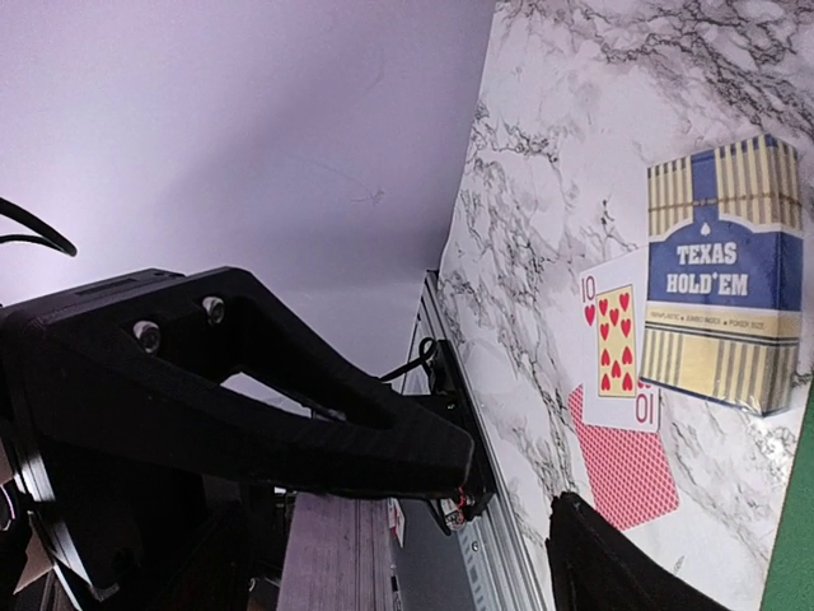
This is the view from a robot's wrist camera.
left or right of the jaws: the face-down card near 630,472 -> right
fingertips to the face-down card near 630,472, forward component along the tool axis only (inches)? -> approximately 2.6 in
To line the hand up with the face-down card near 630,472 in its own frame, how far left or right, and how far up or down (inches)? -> 4.5 in right and 2.7 in down
